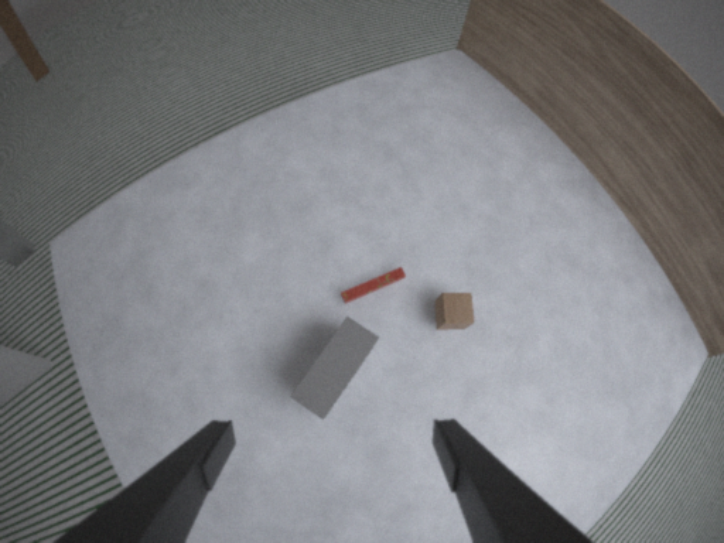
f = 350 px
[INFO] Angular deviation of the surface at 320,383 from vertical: 90 deg
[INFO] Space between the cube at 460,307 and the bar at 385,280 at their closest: 6 centimeters
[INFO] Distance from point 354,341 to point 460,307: 17 centimeters
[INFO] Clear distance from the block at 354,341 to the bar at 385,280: 4 centimeters
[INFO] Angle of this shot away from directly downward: 21 deg
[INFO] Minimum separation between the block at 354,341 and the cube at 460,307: 10 centimeters
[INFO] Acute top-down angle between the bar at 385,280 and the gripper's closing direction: 24 deg
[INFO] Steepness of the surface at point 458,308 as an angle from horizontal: 0 deg
